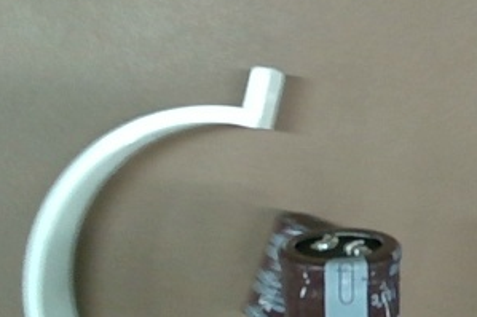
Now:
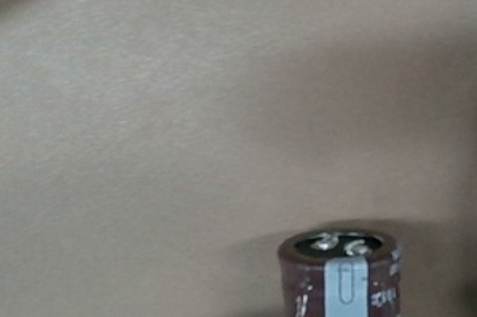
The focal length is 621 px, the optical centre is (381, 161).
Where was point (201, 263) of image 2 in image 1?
out of view
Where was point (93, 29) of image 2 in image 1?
out of view
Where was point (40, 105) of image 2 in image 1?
out of view
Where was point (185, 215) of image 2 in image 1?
out of view
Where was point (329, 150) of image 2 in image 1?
out of view
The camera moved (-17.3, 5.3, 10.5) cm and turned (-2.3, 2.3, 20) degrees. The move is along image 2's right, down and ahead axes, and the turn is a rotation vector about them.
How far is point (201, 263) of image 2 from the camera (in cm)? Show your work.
In image 1: out of view, so can't triangulate
Depth ≈ 17.5 cm
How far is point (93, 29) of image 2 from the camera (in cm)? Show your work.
In image 1: out of view, so can't triangulate
Depth ≈ 16.5 cm
